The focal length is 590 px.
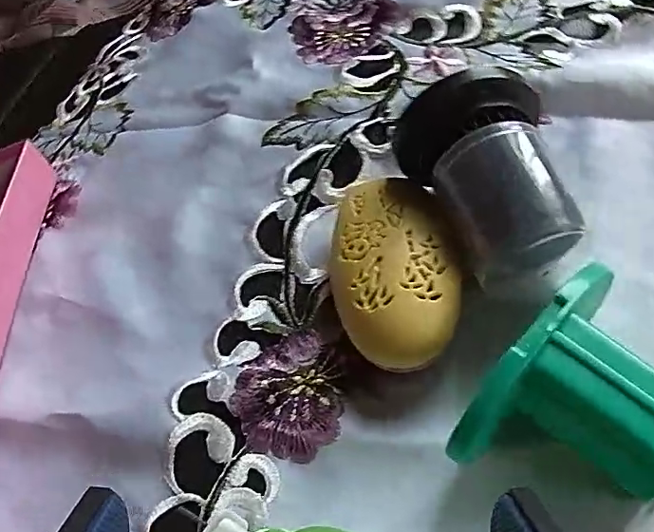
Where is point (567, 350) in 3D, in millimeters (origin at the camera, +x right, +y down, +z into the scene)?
(63, 21, 142)

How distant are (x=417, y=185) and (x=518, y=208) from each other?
4.6 centimetres

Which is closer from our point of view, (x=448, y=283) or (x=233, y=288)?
(x=448, y=283)

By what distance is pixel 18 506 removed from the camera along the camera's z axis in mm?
187

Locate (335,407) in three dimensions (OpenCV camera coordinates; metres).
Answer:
(0.003, 0.045, 0.184)

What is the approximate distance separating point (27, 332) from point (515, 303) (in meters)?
0.206

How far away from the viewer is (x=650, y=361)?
0.166 m

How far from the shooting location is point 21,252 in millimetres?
256

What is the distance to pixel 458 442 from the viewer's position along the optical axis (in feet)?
0.479

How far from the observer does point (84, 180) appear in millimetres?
292

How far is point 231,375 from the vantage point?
20.0 cm

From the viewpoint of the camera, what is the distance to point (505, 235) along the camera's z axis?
171mm

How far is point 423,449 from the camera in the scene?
6.68 inches

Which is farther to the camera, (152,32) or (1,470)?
(152,32)

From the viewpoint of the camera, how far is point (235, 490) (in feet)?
0.575

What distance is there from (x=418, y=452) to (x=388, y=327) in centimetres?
3.9

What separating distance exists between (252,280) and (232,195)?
50 millimetres

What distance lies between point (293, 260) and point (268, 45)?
0.157 m

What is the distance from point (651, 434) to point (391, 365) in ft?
0.264

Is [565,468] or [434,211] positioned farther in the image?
[434,211]

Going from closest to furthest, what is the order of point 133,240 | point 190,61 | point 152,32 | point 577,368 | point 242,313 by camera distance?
point 577,368, point 242,313, point 133,240, point 190,61, point 152,32

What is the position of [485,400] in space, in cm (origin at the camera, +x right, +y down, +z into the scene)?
(4.1, 3.4, 14.2)

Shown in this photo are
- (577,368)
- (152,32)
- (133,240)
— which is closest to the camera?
(577,368)
